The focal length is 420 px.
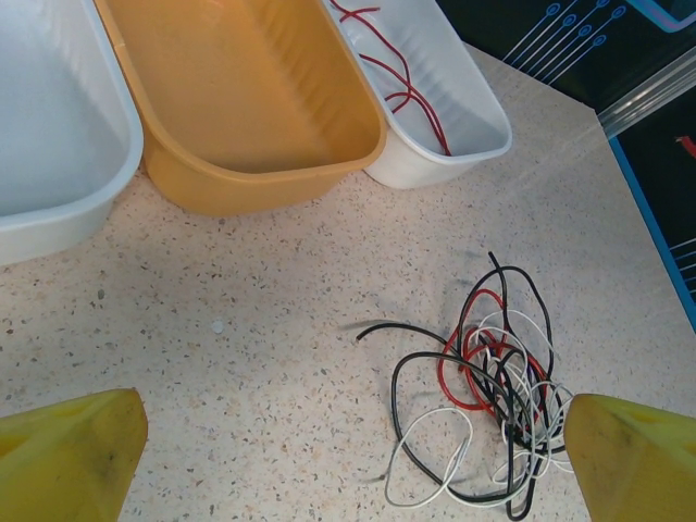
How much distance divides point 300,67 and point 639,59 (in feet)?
1.986

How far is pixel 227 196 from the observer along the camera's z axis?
0.239 meters

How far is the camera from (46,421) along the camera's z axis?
75 mm

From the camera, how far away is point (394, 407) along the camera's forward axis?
0.276 m

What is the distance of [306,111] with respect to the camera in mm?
348

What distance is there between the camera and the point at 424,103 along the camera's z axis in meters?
0.440

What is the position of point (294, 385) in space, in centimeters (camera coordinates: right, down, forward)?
(-3.3, 7.6, 25.8)

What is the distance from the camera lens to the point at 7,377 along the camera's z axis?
0.190 meters

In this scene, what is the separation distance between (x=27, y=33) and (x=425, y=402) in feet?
1.152

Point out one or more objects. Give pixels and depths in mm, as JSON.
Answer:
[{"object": "desk", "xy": [273, 306], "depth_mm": 272}, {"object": "orange tub", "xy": [251, 185], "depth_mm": 225}]

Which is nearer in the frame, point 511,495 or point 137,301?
point 137,301

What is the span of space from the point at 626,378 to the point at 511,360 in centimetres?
18.4

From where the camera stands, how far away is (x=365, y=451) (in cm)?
26.3

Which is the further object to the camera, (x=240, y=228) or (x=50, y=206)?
(x=240, y=228)

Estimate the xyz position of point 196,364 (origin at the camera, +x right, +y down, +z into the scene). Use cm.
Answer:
(-8.4, 5.8, 23.4)

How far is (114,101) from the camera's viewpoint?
208 mm

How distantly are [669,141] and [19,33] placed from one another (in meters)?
0.855

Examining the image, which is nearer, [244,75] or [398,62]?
[244,75]
